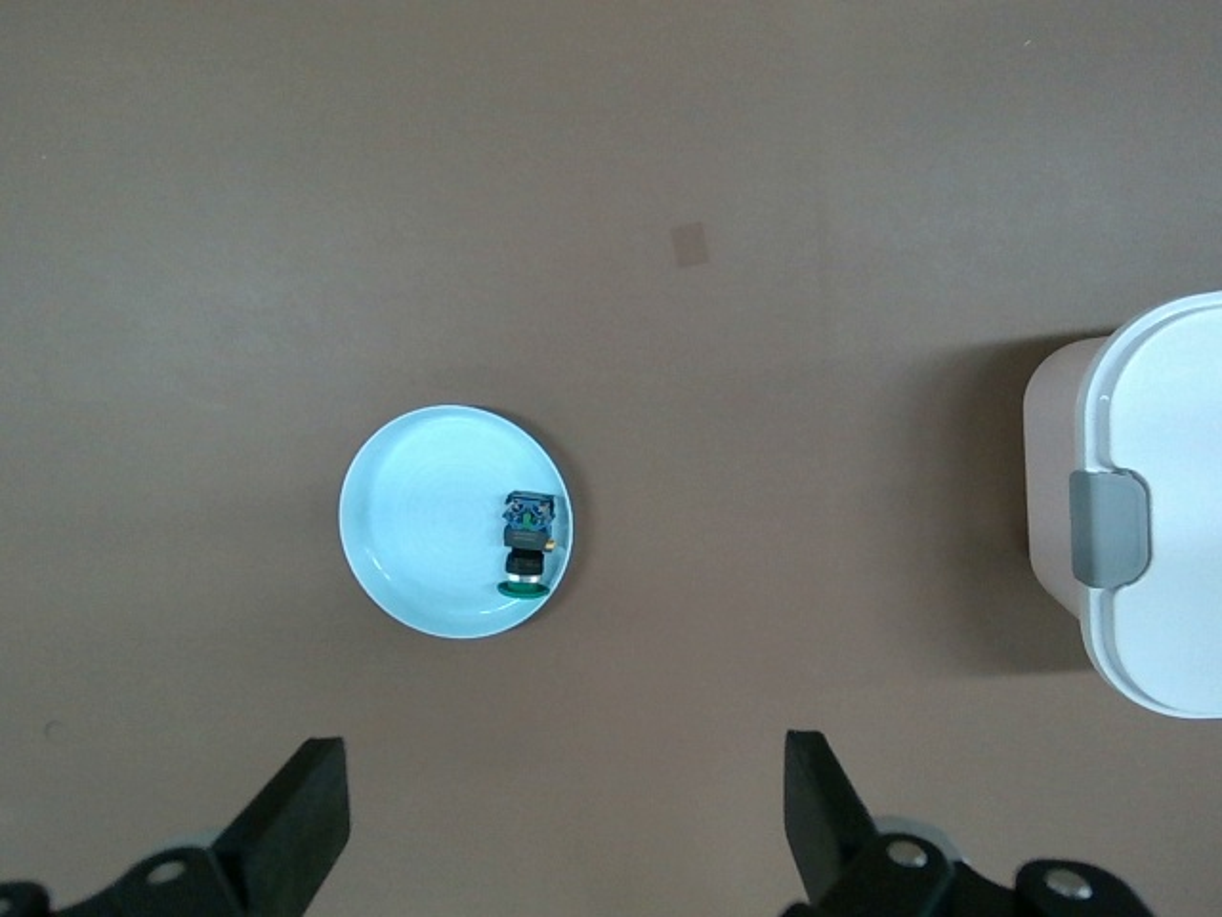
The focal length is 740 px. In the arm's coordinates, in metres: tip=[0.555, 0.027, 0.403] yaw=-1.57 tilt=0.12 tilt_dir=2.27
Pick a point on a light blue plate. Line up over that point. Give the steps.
Light blue plate: at (430, 482)
Where the gripper would land: (654, 458)
Offset right in the image ≈ -0.176 m
Offset up in the image ≈ -0.018 m
Image right, in the arm's axes = (cos(yaw), sin(yaw)) = (cos(-1.57), sin(-1.57)) = (0.001, -1.000)
Image up, in the arm's axes = (-sin(yaw), cos(yaw)) = (1.000, 0.001)
Move = offset right × image right + offset up × image up = -0.176 × (0.001, -1.000) + (-0.018) × (1.000, 0.001) = (-0.018, 0.176) m
New position = tip + move = (0.555, 0.027) + (-0.018, 0.176) = (0.537, 0.203) m
Length of the move = √((-0.018)² + 0.176²) = 0.177 m
Lined up before the move (within 0.02 m)? 0.177 ≥ 0.02, so no
